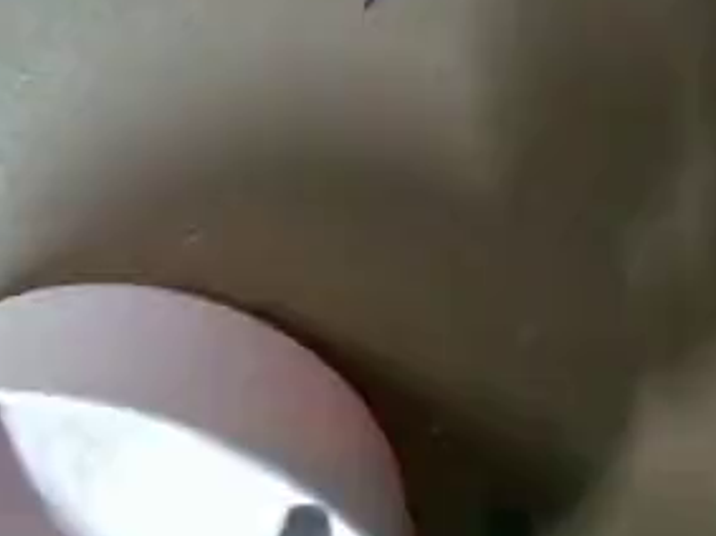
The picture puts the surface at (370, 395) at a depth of 18.6 centimeters.
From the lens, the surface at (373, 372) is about 18.3 centimeters away.
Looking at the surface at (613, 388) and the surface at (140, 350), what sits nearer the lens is the surface at (140, 350).
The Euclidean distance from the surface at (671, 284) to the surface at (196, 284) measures 8.3 centimeters.
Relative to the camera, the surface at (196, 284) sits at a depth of 17.7 centimeters.
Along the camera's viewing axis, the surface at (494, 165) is 15.7 centimeters out.
